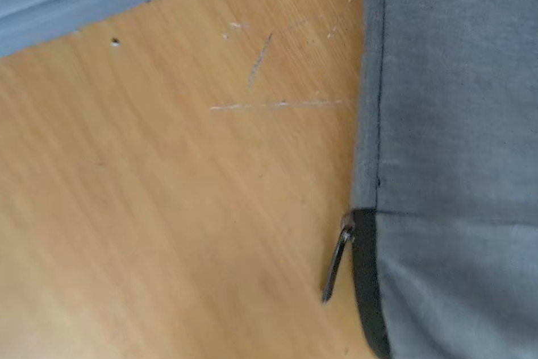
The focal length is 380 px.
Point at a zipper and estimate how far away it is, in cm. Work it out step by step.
Location: (349, 218)
Edges: (327, 302), (352, 212)
Size in pixels = √((352 - 327)² + (302 - 212)²) = 93 px
True size ≈ 4.1 cm
Depth = focal length · true size / size in pixels = 380 · 4.1 / 93 = 16.8 cm
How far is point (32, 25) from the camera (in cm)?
16.6
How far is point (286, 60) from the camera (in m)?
0.190
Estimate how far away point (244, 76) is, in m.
0.185
